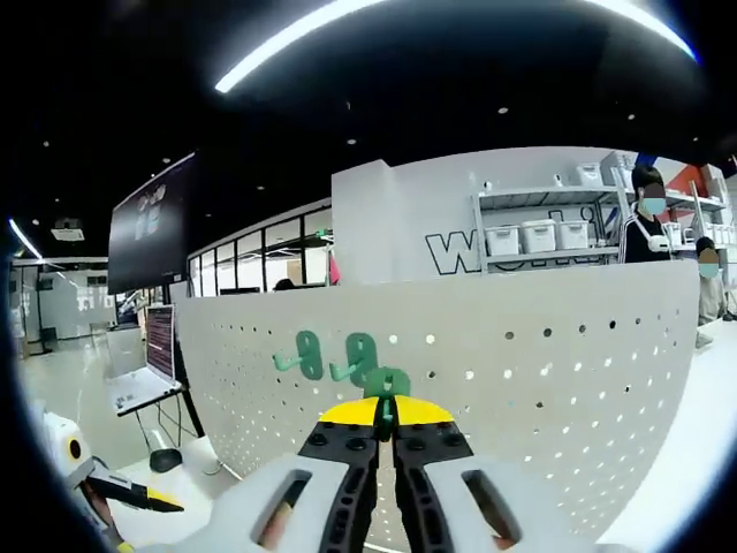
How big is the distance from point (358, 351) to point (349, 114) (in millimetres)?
2612

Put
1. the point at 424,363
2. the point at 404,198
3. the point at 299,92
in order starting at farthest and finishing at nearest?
the point at 404,198
the point at 299,92
the point at 424,363

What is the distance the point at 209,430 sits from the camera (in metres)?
0.332

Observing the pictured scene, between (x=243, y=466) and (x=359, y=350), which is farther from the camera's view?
(x=243, y=466)

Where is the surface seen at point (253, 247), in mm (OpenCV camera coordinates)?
(-2564, -730, 4365)

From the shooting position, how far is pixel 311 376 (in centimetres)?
19.8

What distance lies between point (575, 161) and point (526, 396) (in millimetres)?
3122

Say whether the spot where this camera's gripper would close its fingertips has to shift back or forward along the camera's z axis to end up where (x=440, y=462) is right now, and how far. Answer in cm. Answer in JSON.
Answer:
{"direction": "back", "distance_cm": 7.1}

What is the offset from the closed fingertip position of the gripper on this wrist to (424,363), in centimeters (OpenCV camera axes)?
(1.7, -0.1, 3.0)

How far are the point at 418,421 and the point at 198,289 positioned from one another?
283.03 inches

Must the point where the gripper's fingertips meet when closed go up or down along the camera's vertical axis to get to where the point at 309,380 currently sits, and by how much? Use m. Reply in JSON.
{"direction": "down", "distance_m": 0.032}

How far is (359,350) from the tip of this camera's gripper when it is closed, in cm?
5.7

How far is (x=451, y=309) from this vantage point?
15.0 centimetres

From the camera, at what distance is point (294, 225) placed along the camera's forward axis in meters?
3.937

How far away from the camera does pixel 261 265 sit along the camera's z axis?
428.9 cm

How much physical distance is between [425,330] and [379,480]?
6.41 inches

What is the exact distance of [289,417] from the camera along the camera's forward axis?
0.709 feet

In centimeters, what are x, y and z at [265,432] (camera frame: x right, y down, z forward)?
(-14.7, 18.8, 23.9)

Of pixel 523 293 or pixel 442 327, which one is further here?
pixel 442 327

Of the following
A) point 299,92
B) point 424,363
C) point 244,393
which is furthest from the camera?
point 299,92

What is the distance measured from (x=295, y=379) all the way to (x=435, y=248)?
2.541 meters

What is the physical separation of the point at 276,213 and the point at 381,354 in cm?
441.6

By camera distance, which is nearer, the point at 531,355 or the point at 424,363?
the point at 531,355

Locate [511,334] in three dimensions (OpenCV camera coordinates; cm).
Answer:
(8.1, 3.2, 13.5)

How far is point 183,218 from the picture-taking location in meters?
0.450

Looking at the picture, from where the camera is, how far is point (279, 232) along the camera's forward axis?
4.086 meters

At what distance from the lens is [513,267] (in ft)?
7.262
